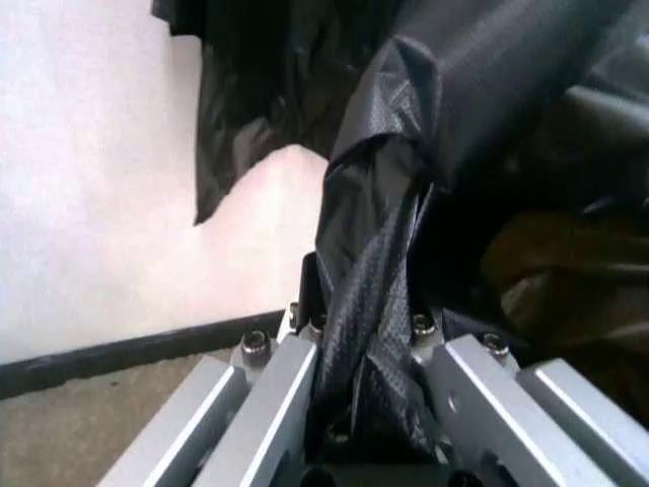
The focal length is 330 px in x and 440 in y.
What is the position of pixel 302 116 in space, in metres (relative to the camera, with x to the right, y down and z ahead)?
(-0.023, -0.115, 0.382)

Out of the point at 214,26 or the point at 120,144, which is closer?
the point at 214,26

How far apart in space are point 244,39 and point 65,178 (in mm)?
234

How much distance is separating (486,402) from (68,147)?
388 millimetres

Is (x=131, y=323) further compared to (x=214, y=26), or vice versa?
(x=131, y=323)

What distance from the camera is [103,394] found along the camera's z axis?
491 millimetres

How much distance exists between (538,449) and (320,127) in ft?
1.190

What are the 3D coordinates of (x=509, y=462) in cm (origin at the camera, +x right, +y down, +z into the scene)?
(3.6, 3.1, 6.3)

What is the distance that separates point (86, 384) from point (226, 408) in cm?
54.7

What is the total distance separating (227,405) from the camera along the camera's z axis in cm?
7.8

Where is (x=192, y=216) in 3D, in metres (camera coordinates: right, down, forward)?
(-0.165, -0.029, 0.413)

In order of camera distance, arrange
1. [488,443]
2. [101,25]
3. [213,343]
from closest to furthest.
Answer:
1. [488,443]
2. [101,25]
3. [213,343]

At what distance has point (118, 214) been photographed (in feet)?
1.226

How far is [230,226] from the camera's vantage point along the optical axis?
0.443 metres

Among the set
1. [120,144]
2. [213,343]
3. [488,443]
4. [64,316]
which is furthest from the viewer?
[213,343]

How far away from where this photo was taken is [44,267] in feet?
1.241

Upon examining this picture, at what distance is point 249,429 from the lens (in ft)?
0.214

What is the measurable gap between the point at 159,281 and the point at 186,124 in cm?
19.0

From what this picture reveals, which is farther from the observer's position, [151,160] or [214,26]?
[151,160]

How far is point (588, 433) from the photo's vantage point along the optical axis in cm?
6.4

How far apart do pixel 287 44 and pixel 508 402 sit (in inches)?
12.83

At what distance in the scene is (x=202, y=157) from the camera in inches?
10.48

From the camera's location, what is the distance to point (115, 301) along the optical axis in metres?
0.445
